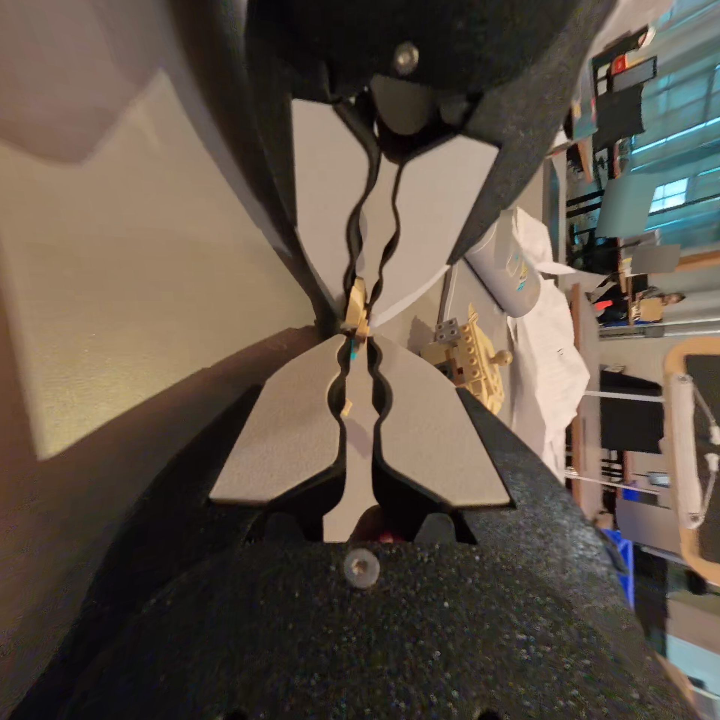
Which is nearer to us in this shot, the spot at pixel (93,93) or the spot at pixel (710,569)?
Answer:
the spot at pixel (93,93)
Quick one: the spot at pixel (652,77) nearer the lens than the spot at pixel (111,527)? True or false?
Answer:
false
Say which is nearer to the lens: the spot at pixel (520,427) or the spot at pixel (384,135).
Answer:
the spot at pixel (384,135)
